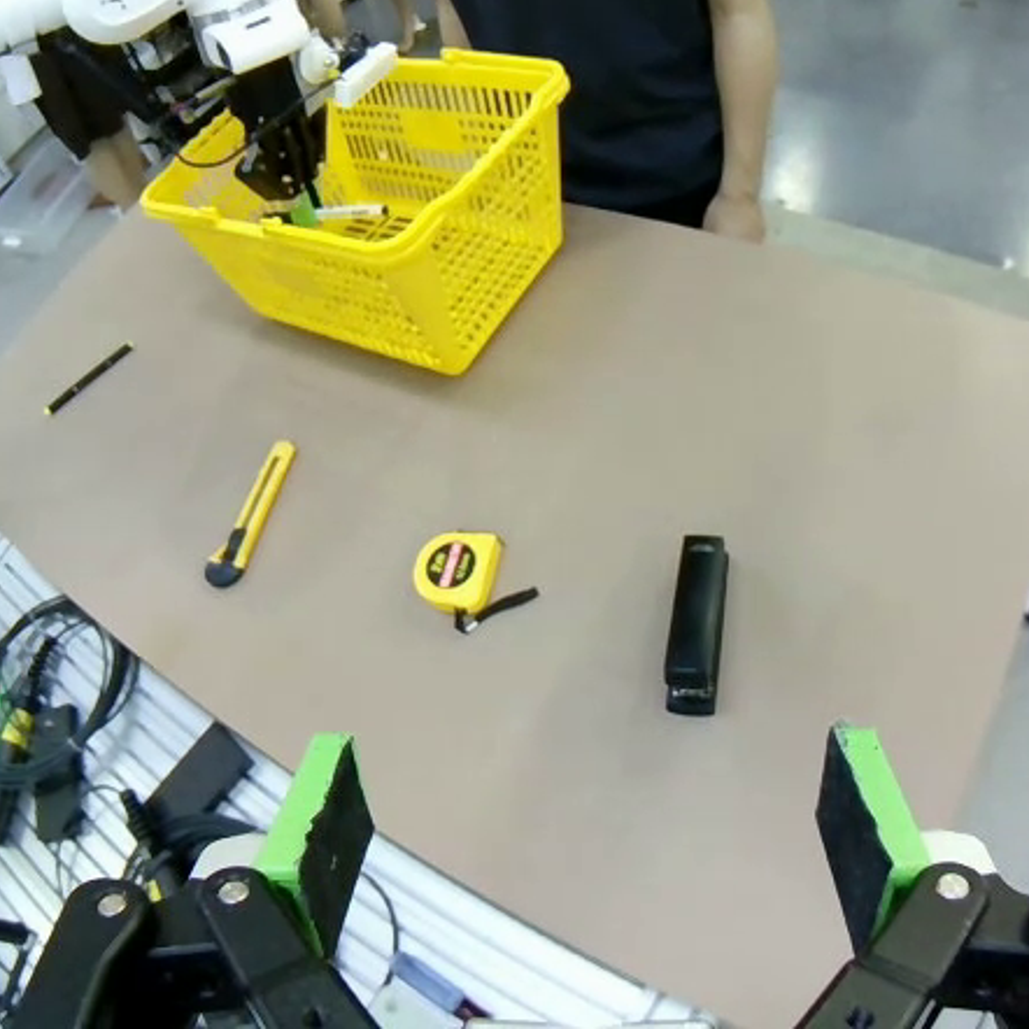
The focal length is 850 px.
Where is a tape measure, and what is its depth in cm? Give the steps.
Position in the image: (457, 564)
Edge pixels: (449, 534), (489, 615)
Size in the image = sqrt((489 - 449)^2 + (615 - 534)^2) = 90 px
Physical size ≈ 6.8 cm
Depth = focal length * physical size / size in the image = 850 * 6.8 / 90 = 64.2 cm
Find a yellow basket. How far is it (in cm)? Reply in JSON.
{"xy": [452, 143], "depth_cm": 77.2}
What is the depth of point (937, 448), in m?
0.612
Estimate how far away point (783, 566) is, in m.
0.586
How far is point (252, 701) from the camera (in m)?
0.607
